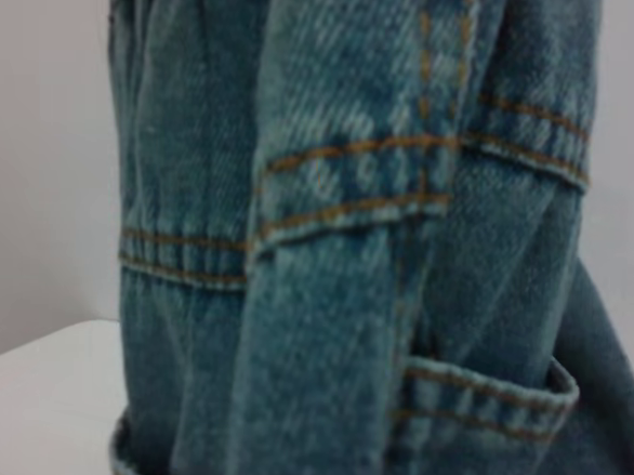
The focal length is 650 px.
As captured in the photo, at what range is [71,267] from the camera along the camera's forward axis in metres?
0.68

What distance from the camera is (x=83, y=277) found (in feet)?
2.23

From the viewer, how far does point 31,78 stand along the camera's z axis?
0.61m

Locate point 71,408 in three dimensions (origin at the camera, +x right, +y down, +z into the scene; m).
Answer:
(-0.187, 0.130, 0.505)

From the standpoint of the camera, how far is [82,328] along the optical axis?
681mm

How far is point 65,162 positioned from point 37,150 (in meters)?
0.04

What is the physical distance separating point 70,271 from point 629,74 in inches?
21.96

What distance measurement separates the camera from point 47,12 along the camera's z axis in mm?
578

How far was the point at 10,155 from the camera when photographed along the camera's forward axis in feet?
2.13

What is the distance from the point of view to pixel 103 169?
0.61m

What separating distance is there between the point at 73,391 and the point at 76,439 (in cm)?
8.8

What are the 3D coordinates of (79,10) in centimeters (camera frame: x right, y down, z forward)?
(-20.0, -19.2, 56.2)

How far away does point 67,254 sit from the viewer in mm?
677

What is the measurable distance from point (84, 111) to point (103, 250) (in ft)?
0.45

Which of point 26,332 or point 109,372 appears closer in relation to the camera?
point 109,372

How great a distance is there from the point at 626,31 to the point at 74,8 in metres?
0.44

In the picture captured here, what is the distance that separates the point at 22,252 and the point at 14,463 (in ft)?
1.02

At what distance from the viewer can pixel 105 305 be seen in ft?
2.24

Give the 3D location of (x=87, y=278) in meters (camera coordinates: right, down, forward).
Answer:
(-0.236, 0.042, 0.679)
